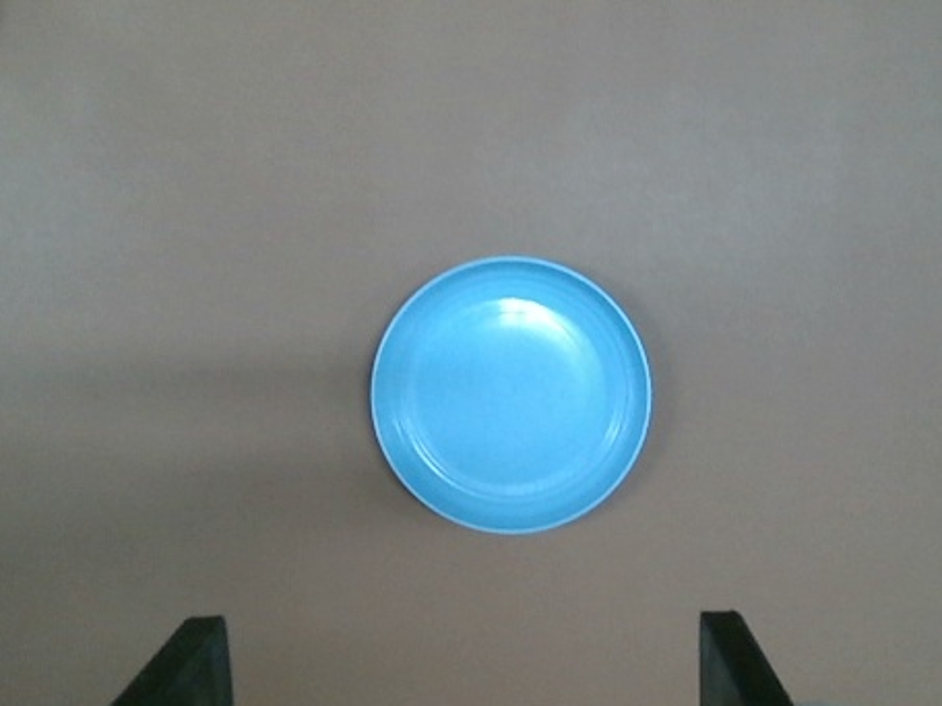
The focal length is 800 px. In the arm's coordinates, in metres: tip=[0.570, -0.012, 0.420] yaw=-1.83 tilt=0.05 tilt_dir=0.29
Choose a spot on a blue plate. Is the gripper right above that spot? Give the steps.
Blue plate: at (511, 393)
Spot straight below the gripper: (514, 376)
Error right in the image ≈ -0.002 m
Error up in the image ≈ -0.012 m
Image right, in the arm's axes = (cos(yaw), sin(yaw)) = (cos(-1.83), sin(-1.83)) = (-0.256, -0.967)
Image up, in the arm's axes = (-sin(yaw), cos(yaw)) = (0.967, -0.256)
Move = error right · image right + error up · image up = -0.002 · (-0.256, -0.967) + (-0.012) · (0.967, -0.256) = (-0.011, 0.005) m
Goal = tip + move = (0.570, -0.012) + (-0.011, 0.005) = (0.559, -0.007) m
Distance to move = √((-0.011)² + 0.005²) = 0.012 m
Lined up (within 0.02 m)? 0.012 < 0.02, so yes
